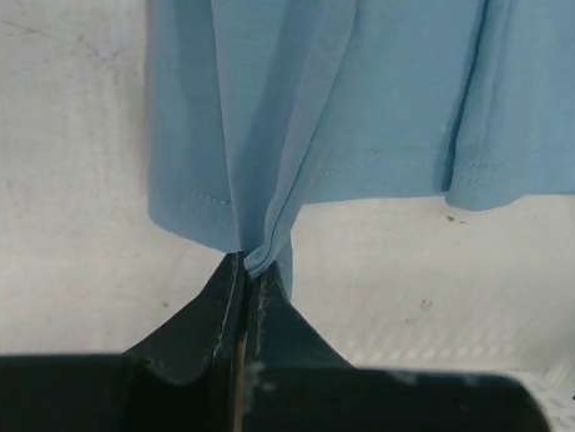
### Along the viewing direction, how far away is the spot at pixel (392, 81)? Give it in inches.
7.2

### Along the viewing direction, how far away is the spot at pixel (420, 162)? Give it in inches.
8.0

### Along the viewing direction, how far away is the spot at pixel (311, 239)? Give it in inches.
8.5

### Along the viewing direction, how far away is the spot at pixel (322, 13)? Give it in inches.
6.2

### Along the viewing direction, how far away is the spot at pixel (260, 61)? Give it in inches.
6.3

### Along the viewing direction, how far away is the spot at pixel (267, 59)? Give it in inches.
6.3

